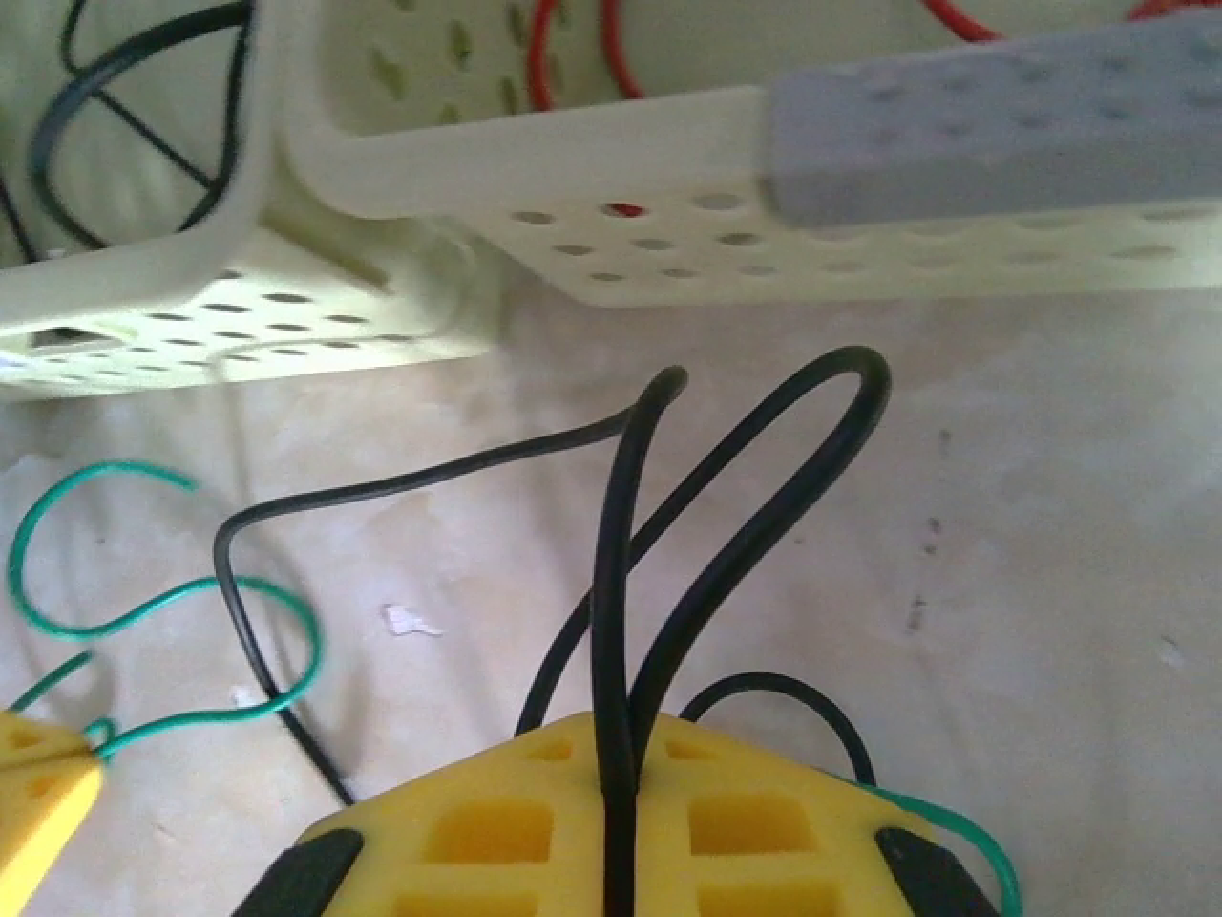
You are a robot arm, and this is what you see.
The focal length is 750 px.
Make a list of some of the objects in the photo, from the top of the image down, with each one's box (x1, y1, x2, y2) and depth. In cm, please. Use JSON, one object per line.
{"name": "white plastic basket", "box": [284, 0, 1222, 306], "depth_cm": 11.1}
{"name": "white plastic basket", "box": [0, 0, 500, 399], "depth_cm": 12.2}
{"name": "red cable", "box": [601, 0, 643, 99], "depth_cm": 17.3}
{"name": "red cable", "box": [527, 0, 559, 111], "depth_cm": 14.4}

